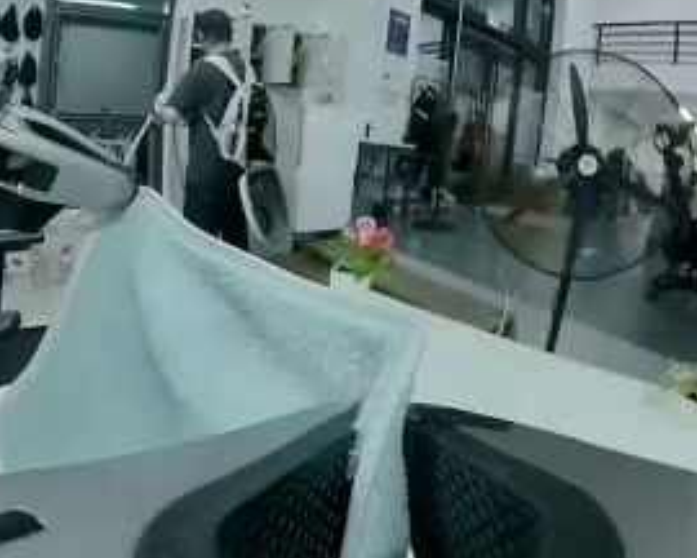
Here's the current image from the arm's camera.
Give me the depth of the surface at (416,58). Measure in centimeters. 383.7 cm.
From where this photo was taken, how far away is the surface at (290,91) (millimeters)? 2708 mm.
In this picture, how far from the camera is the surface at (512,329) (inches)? 80.0 in.
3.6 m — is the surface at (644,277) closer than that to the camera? Yes.
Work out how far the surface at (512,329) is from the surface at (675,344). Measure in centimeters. 84.1 cm.
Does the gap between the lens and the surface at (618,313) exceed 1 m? Yes.
